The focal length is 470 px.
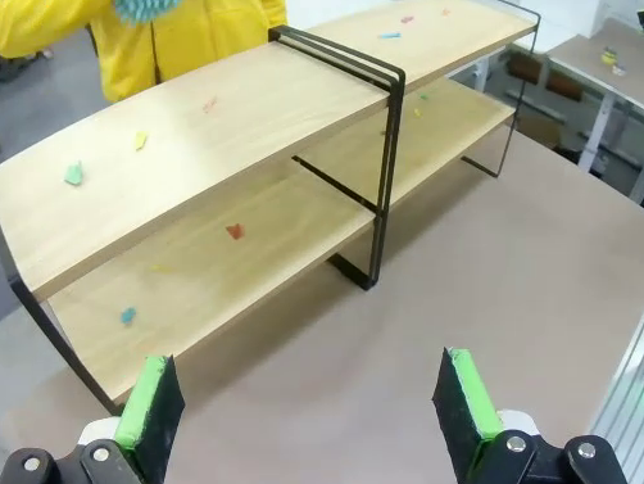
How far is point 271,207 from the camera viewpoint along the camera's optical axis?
0.618 metres

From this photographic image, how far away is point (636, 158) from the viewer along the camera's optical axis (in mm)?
2513

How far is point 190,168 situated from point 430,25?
444 mm

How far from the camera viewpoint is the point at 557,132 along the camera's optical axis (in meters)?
2.544

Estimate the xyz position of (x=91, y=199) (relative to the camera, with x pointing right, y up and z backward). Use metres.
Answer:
(-0.192, 0.036, -0.358)

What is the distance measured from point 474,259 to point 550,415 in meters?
0.296

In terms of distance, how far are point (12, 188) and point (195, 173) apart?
183mm

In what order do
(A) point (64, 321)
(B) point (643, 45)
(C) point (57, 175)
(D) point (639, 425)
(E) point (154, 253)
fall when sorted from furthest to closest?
(B) point (643, 45)
(D) point (639, 425)
(E) point (154, 253)
(A) point (64, 321)
(C) point (57, 175)

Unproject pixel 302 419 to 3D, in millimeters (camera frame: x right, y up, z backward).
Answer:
(-24, -231, -580)

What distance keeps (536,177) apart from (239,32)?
0.692 m

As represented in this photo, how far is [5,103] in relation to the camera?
266.0 cm

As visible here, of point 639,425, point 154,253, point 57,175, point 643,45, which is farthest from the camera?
point 643,45

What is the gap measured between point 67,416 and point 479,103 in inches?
33.91

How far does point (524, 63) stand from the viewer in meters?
3.002

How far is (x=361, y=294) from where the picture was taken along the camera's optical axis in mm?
720

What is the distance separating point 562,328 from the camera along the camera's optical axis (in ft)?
2.225

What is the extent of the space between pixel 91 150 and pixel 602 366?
0.753 metres

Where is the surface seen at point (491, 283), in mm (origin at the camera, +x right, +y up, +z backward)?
(282, -68, -739)

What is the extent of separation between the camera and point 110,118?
1.453 feet

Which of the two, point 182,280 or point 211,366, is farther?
point 211,366

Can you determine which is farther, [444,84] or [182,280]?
[444,84]

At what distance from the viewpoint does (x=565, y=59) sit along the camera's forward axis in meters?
1.633

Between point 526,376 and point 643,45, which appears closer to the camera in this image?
point 526,376
